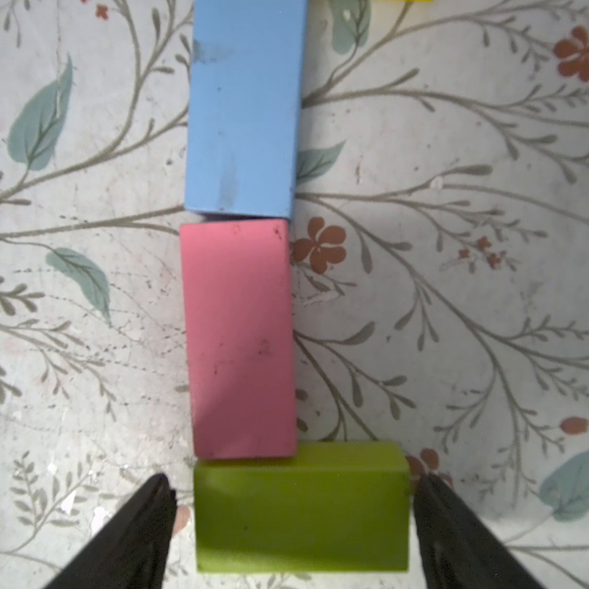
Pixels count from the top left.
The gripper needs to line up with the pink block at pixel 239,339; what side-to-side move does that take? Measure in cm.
left: 1.6 cm
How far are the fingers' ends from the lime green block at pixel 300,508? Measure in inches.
approx. 0.2 in
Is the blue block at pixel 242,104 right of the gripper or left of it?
left
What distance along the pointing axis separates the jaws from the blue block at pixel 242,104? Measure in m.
approx. 0.038 m
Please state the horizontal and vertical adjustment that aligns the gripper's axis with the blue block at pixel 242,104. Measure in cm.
left: 1.5 cm, up: 8.9 cm
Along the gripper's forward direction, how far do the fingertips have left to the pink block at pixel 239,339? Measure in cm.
approx. 1.6 cm
